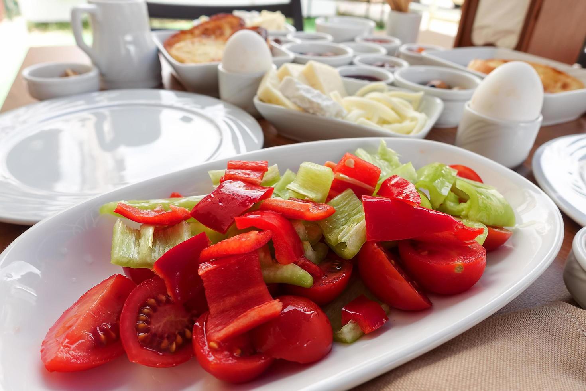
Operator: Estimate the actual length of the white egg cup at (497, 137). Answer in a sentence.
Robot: Along its longest axis, the white egg cup at (497, 137) measures 57 mm.
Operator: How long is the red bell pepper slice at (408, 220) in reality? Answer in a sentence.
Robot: The real-world length of the red bell pepper slice at (408, 220) comes to approximately 58 mm.
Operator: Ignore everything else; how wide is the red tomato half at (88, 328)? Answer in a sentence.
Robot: The red tomato half at (88, 328) has a width of 31 mm.
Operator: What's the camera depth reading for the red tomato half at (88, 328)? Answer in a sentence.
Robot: The camera is separated from the red tomato half at (88, 328) by 218 mm.
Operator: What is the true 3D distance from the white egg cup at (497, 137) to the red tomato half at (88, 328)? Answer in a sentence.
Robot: Measured point to point, the white egg cup at (497, 137) and the red tomato half at (88, 328) are 300 mm apart.
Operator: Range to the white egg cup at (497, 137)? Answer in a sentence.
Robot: The camera sees the white egg cup at (497, 137) at a depth of 362 mm.
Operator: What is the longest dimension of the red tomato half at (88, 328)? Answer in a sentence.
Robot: The actual length of the red tomato half at (88, 328) is close to 53 mm.
